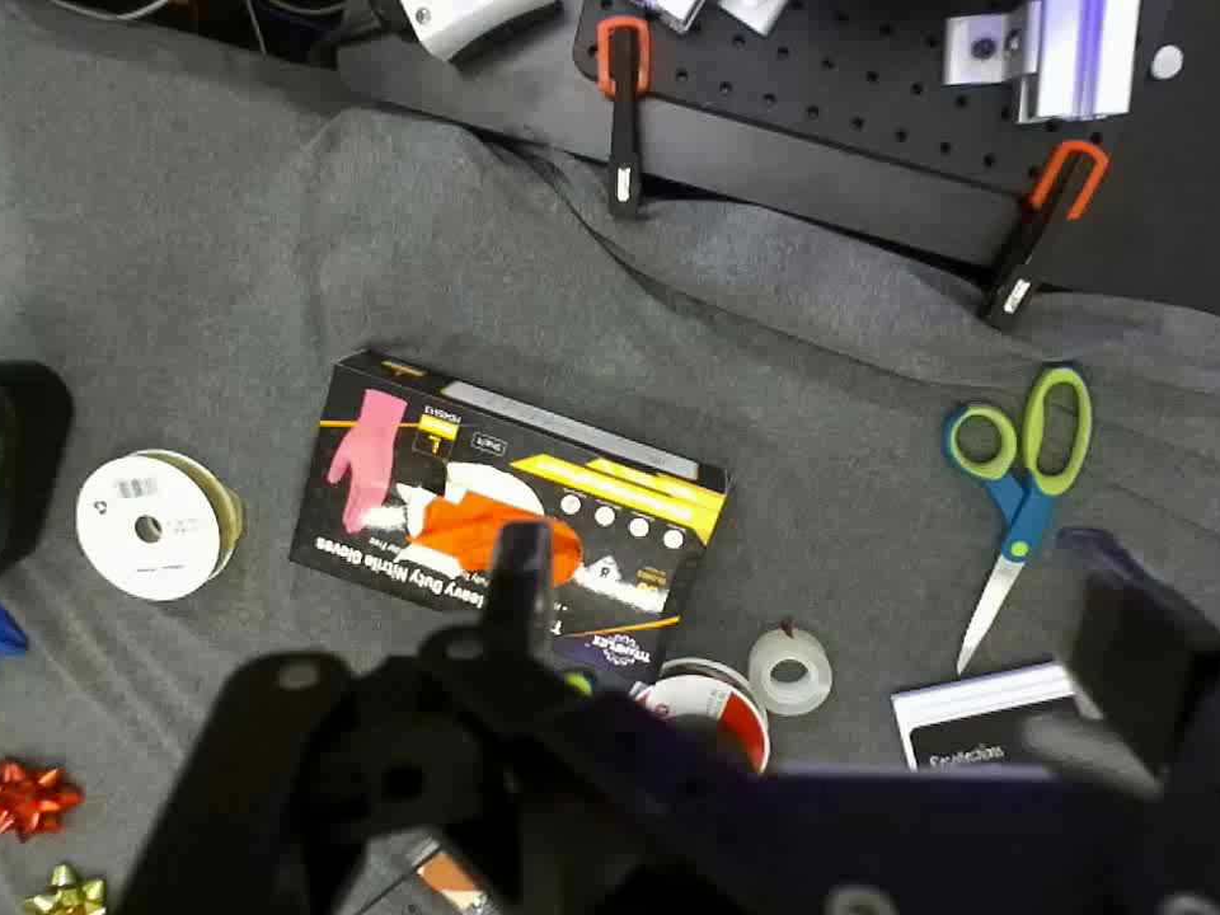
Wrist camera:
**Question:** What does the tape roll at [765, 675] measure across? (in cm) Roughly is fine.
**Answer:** 5

